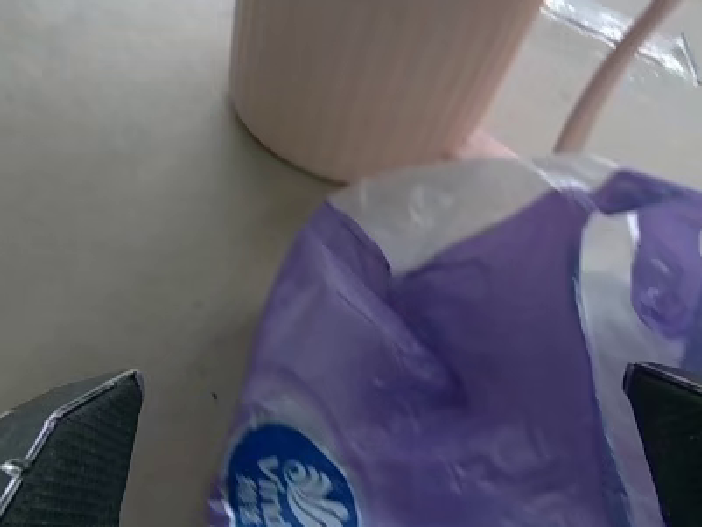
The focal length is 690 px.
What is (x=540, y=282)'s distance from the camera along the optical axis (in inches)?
4.78

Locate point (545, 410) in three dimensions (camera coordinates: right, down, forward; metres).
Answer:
(0.033, 0.025, 0.116)

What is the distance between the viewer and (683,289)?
0.116 metres

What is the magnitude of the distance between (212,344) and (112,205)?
0.160 feet

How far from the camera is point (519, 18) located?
0.165 metres

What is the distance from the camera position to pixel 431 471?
121 mm

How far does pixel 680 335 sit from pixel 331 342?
0.192ft

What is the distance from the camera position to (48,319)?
146 mm

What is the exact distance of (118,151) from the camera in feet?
0.611

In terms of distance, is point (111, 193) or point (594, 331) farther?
point (111, 193)

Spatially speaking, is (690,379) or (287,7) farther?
(287,7)

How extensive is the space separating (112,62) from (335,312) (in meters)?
0.127

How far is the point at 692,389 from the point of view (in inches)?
3.36

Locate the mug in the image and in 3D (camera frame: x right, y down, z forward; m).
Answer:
[393,18], at (0.009, -0.054, 0.157)

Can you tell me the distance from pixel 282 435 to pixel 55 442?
0.173 ft

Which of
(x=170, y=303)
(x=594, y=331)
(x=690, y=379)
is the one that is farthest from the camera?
(x=170, y=303)

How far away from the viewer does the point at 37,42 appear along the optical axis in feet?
0.685

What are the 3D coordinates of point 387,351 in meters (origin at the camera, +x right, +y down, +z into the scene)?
(0.007, 0.016, 0.128)
